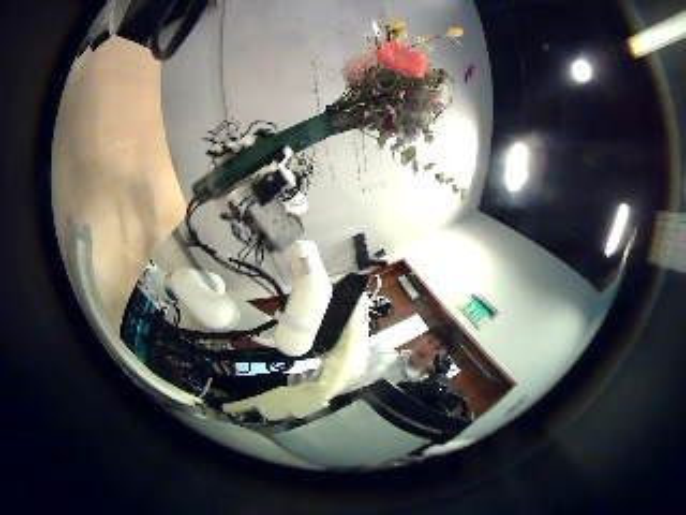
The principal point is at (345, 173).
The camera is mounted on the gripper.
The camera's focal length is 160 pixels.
The spot at (483, 119) has a depth from the camera of 156.4 cm.
The spot at (226, 284) lies at roughly 118.3 cm from the camera.
From the lens, the spot at (206, 110) is about 81.6 cm away.
The segment joining the spot at (226, 284) and the spot at (211, 215) has a length of 83.1 cm.
Of the pair the spot at (211, 215) and the spot at (378, 222), the one farther out is the spot at (378, 222).
Seen from the camera, the spot at (226, 189) lies at a depth of 18.6 cm.
In camera coordinates, the spot at (425, 303) has a depth of 111.3 cm.
